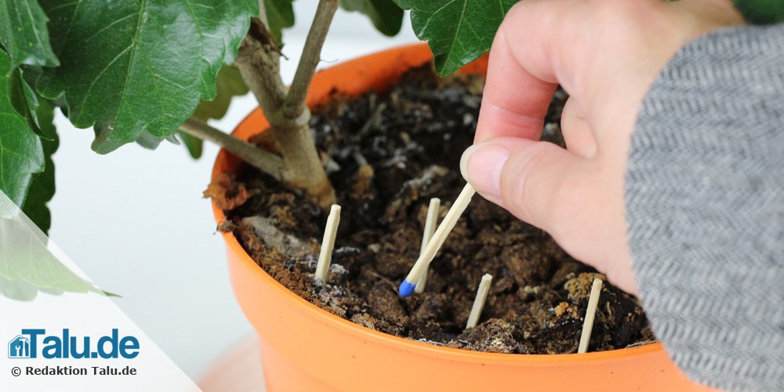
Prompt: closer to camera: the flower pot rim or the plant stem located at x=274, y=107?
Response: flower pot rim

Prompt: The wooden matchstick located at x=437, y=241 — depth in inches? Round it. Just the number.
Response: 13

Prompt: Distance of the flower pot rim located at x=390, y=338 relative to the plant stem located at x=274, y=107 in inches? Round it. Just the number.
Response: 4

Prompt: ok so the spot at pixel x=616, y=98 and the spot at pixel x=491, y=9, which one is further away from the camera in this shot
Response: spot at pixel x=491, y=9

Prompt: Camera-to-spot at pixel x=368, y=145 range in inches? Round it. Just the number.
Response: 18

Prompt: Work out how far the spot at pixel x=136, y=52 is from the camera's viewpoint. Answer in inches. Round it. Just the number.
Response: 13

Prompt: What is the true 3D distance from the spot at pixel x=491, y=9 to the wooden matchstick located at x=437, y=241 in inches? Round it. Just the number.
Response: 3

